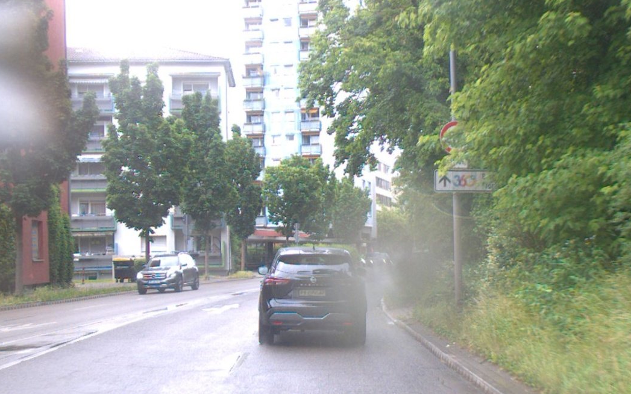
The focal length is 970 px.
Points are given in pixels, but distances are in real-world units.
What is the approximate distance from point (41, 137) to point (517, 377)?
25563 millimetres

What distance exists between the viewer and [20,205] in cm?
3376

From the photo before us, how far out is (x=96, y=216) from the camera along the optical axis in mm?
74222

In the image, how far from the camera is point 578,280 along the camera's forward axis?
12922 mm

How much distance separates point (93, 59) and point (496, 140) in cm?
6587

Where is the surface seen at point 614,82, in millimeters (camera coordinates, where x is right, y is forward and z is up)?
(4125, 13364, 1506)

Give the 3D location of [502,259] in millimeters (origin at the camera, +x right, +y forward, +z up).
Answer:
(3890, 20110, -1248)

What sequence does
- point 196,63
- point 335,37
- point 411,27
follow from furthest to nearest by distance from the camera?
point 196,63
point 335,37
point 411,27

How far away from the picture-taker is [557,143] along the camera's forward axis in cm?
1386

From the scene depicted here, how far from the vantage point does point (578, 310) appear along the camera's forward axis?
36.4ft

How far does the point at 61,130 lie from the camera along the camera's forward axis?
3420 centimetres

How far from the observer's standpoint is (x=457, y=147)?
15.9 meters

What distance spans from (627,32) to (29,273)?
32.0m

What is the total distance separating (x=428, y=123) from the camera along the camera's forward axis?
84.4 feet

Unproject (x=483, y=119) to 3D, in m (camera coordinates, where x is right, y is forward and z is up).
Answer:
(2.75, 15.85, 1.20)

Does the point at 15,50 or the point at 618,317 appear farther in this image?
the point at 15,50

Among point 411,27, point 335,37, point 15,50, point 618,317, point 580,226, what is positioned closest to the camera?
point 618,317

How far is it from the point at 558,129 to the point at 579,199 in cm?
112

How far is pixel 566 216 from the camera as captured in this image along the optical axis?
528 inches

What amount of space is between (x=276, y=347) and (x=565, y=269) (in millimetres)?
4774

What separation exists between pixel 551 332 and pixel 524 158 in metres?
3.45

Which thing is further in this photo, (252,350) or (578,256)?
(252,350)
